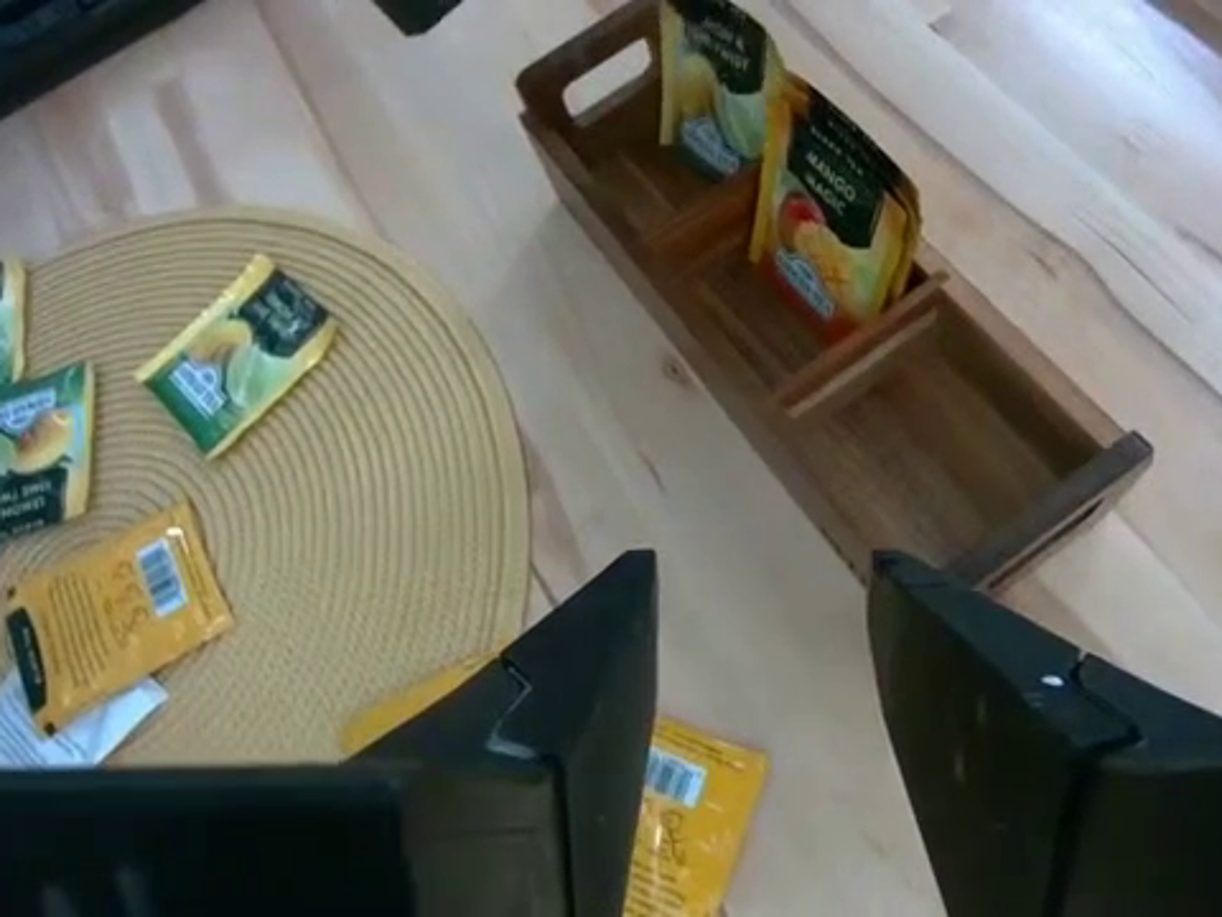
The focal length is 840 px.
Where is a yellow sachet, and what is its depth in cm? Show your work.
Pixel: (113, 612)
Endpoints: (19, 665), (212, 573)
Apparent span = √((212 - 19)² + (665 - 573)²) = 214 px
True span ≈ 7.8 cm
Depth = focal length · true span / apparent span = 840 · 7.8 / 214 = 30.6 cm
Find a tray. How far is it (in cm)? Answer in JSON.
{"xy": [945, 454], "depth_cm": 28.3}
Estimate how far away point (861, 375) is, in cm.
28.2
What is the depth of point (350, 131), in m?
0.404
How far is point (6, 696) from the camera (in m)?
0.313
